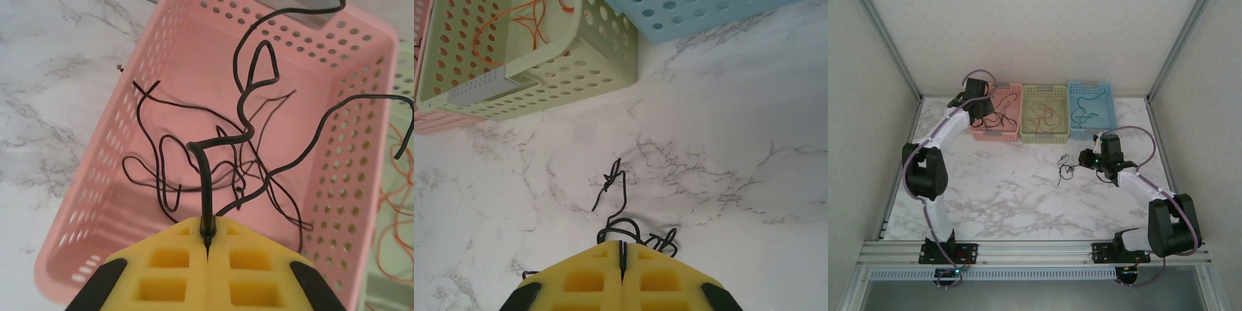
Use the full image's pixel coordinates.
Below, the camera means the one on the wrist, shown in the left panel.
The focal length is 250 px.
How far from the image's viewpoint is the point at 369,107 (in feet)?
0.760

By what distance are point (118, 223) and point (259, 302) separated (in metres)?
0.195

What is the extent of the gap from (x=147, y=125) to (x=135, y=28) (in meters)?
0.113

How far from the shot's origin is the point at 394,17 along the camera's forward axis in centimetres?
25.6

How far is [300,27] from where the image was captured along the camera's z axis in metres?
0.256

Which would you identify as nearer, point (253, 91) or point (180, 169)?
point (180, 169)

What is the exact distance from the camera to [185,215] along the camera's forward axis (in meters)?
0.242

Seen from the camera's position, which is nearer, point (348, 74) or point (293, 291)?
point (293, 291)

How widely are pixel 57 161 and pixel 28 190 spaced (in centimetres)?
3.4

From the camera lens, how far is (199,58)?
275 mm

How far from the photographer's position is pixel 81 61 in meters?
0.253

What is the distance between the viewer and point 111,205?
0.231m

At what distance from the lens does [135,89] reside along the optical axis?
19.8 cm

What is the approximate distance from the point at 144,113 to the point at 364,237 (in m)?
0.217

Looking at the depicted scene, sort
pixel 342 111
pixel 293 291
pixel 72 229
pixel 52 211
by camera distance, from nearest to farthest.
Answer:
pixel 293 291, pixel 72 229, pixel 52 211, pixel 342 111

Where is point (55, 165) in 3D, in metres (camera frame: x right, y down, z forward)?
(-0.138, 0.010, 0.230)

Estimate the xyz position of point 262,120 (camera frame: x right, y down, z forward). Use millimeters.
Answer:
(63, -38, 277)
